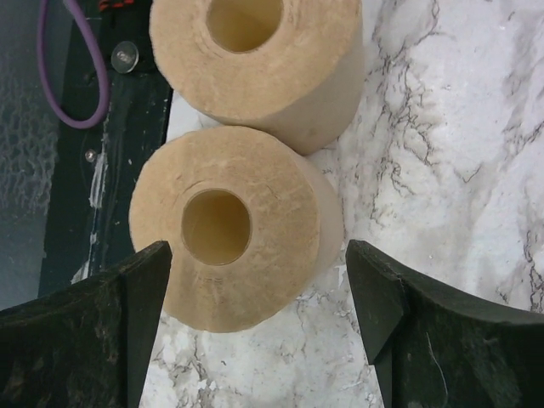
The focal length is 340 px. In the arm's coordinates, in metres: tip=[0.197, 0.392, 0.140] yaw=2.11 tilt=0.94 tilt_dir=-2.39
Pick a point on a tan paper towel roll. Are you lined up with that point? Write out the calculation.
Tan paper towel roll: at (236, 195)
Going straight down, the gripper lands at: (268, 243)
Error right in the picture ≈ -0.016 m
Error up in the picture ≈ 0.025 m
Picture right, in the arm's axes = (cos(yaw), sin(yaw)) = (cos(2.11), sin(2.11)) = (-0.513, 0.858)
Picture up, in the arm's axes = (-sin(yaw), cos(yaw)) = (-0.858, -0.513)
Move = error right × picture right + error up × picture up = -0.016 × (-0.513, 0.858) + 0.025 × (-0.858, -0.513) = (-0.013, -0.027) m
New position = tip + move = (0.197, 0.392) + (-0.013, -0.027) = (0.184, 0.365) m
Length of the move = √((-0.013)² + (-0.027)²) = 0.030 m
Lined up (within 0.02 m)? 0.030 ≥ 0.02, so no
